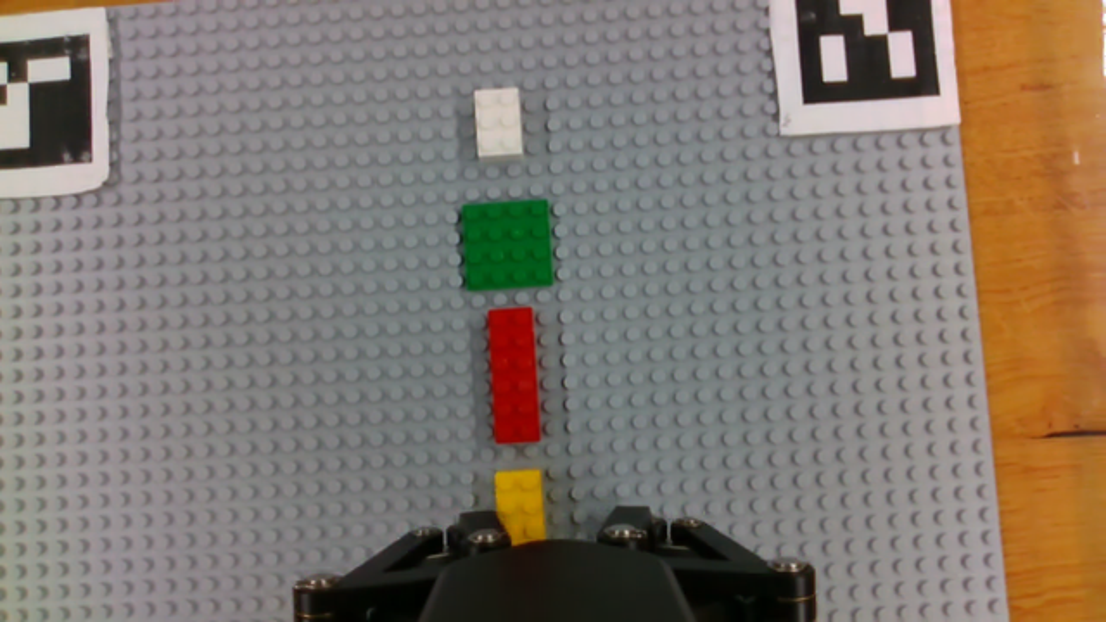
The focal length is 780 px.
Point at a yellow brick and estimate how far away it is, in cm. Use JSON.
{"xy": [521, 498], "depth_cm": 27.2}
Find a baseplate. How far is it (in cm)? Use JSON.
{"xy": [260, 380], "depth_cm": 28.4}
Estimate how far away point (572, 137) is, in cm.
28.9
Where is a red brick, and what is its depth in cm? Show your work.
Position in the image: (515, 374)
Edges: (509, 307), (517, 442)
Apparent size = √((517 - 509)² + (442 - 307)²) = 135 px
Real size ≈ 4.7 cm
Distance from the camera = focal length × real size / apparent size = 780 × 4.7 / 135 = 27.2 cm
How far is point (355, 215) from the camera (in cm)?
28.9
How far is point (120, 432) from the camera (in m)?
0.284
